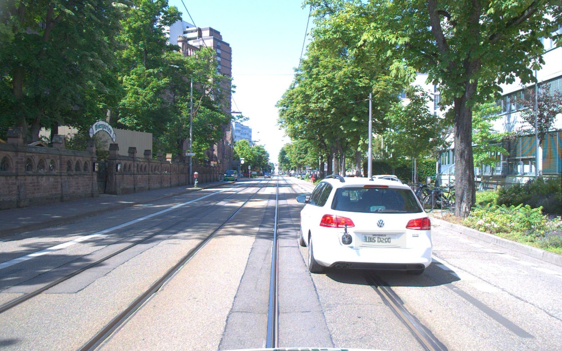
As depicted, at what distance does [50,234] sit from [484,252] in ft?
34.8

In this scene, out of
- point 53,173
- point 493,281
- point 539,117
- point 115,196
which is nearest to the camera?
point 493,281

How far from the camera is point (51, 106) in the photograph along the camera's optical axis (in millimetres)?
24678

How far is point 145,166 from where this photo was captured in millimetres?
34393

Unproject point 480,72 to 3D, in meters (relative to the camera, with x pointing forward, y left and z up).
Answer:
(14.44, -5.94, 2.92)

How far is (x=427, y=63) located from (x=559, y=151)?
55.1ft

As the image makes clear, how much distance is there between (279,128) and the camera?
68500mm

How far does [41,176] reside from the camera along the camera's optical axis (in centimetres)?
1920

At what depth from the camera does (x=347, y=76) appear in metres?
34.2

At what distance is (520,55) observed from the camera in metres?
15.5

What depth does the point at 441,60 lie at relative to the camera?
52.7ft

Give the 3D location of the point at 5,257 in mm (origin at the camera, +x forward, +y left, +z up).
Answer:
(8931, 5298, -1532)

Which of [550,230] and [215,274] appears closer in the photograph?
[215,274]

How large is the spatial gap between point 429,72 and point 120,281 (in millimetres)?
12628

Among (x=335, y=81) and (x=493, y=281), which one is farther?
(x=335, y=81)

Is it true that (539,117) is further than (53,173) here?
Yes

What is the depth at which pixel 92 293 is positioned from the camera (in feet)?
19.9

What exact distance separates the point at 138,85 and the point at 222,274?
40.0 meters

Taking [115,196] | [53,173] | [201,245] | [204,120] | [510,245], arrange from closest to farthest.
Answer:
[201,245]
[510,245]
[53,173]
[115,196]
[204,120]

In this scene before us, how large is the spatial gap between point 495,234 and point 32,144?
19549 millimetres

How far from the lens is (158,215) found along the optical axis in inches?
678

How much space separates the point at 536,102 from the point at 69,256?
920 inches

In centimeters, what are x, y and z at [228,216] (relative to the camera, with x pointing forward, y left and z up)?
(1637, 199, -146)
